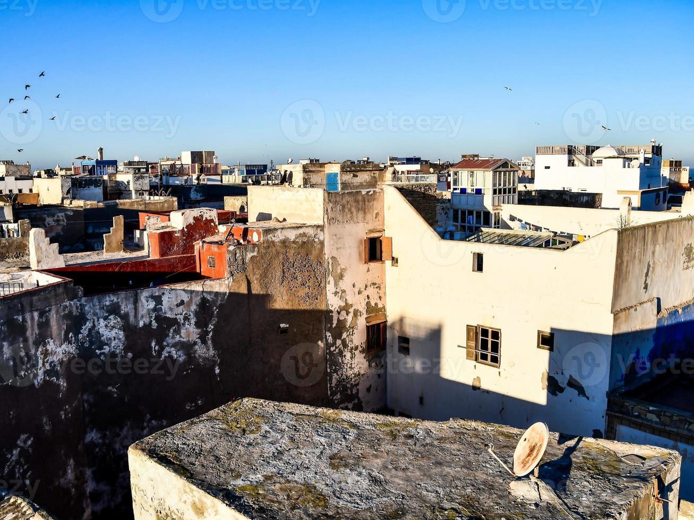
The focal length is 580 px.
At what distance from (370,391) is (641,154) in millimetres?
26666

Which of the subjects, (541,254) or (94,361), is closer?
(94,361)

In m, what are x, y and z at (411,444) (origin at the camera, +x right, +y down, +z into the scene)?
(0.81, 2.30, 7.26)

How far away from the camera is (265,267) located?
53.3 ft

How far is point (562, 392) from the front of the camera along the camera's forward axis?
1518cm

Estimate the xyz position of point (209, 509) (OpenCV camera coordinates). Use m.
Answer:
(-1.42, 2.57, 5.98)

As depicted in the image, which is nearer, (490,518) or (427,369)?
(490,518)

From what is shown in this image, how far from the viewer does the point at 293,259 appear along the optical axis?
17027 mm

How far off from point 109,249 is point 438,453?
53.9ft

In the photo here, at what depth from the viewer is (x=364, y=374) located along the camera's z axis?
19494 millimetres

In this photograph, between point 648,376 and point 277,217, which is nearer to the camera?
point 648,376

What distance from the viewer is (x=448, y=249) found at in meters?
17.5

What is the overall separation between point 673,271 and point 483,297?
534 centimetres

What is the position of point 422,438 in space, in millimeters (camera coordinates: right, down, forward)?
(966, 2274, 7432)

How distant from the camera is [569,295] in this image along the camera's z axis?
48.9ft

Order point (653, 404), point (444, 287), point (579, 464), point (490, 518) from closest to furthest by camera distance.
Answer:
point (490, 518), point (579, 464), point (653, 404), point (444, 287)

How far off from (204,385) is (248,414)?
7.30m

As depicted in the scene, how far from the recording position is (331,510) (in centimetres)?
582

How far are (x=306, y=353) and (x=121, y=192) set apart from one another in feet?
92.2

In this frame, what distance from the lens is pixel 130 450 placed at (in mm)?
6931

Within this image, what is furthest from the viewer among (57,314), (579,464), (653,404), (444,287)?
(444,287)

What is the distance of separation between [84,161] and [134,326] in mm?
53255

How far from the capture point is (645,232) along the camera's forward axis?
15017 mm
